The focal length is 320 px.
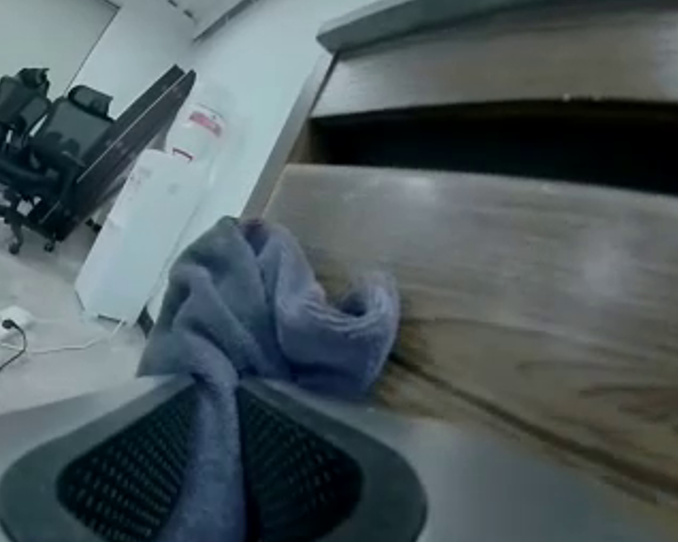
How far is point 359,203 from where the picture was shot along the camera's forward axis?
119mm

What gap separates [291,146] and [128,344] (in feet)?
4.280

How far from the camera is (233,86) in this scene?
5.353 ft

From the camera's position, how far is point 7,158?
0.946 metres

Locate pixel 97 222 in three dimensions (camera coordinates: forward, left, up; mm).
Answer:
(2529, 2376, 431)

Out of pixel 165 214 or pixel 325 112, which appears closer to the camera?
pixel 325 112

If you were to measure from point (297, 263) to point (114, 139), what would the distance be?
2.358m

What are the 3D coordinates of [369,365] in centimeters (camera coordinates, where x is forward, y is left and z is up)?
(10.5, -1.0, -3.0)

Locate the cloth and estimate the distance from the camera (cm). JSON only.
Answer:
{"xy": [265, 308], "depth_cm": 10.6}

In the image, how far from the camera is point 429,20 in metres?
0.124

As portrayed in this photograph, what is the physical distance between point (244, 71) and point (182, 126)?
0.710 metres

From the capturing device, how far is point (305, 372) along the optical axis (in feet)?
0.352

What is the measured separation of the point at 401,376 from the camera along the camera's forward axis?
99mm

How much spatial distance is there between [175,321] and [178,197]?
52.08 inches

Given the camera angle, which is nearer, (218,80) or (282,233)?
(282,233)

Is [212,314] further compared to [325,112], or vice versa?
[325,112]

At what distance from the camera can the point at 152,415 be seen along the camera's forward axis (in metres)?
0.073

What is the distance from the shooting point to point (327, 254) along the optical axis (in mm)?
120
